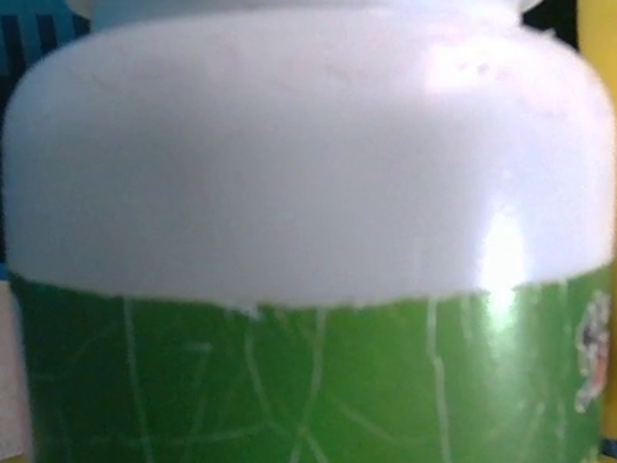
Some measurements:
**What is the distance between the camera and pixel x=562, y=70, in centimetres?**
4.5 cm

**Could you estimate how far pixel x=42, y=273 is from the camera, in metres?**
0.044 m

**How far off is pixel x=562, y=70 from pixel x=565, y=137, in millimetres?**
5 mm

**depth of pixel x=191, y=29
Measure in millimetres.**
39 mm

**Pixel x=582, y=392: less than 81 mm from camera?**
Yes

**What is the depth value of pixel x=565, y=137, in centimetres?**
4.4 cm

